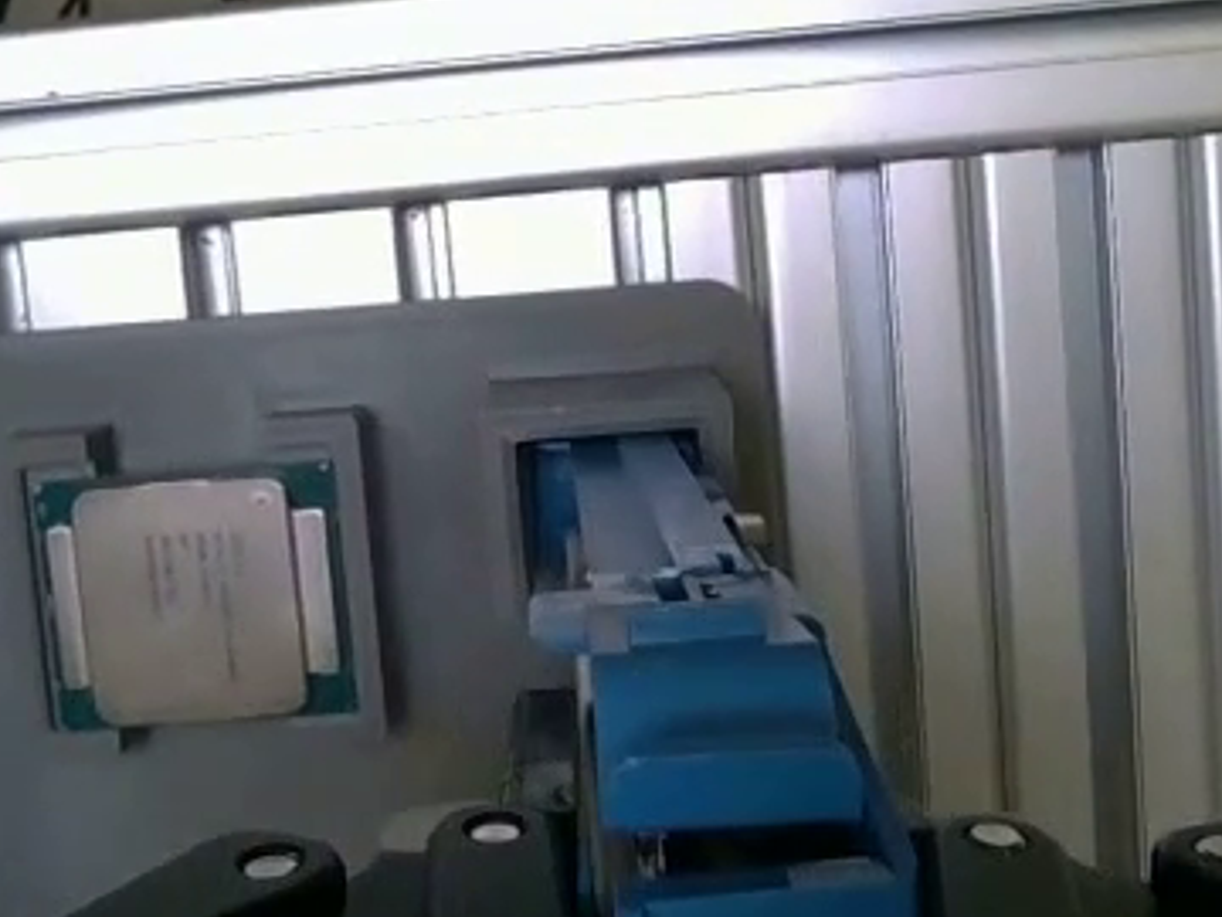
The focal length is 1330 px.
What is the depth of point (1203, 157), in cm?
24.0
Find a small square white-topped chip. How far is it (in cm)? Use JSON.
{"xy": [188, 585], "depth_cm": 22.8}
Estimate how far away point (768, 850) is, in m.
0.096
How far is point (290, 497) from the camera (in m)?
0.227
